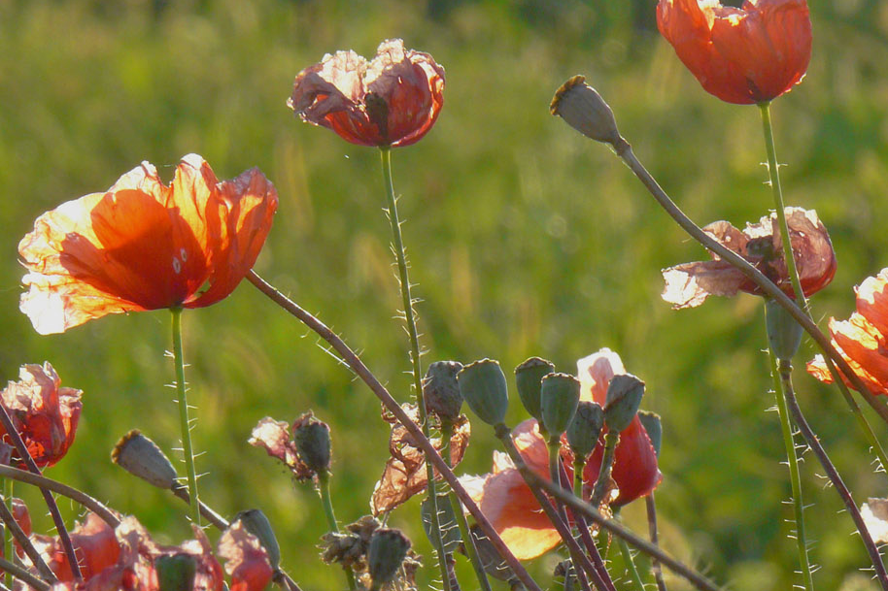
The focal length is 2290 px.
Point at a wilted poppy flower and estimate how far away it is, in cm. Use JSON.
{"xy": [146, 245], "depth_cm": 52.4}
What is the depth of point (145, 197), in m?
0.520
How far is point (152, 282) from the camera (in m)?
0.529
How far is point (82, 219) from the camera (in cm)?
53.2
